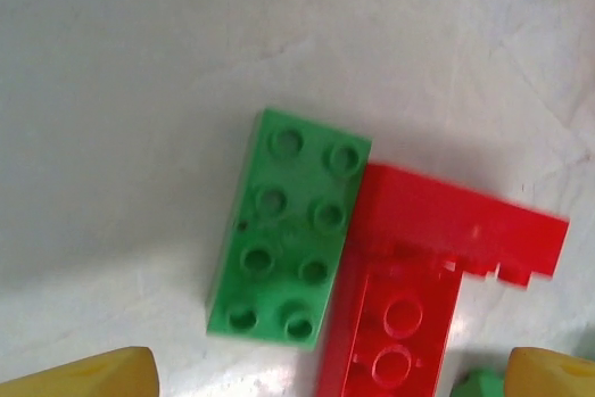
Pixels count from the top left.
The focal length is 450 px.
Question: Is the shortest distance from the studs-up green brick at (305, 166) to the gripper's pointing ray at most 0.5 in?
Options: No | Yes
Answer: No

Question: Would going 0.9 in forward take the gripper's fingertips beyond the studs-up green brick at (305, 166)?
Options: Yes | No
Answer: No

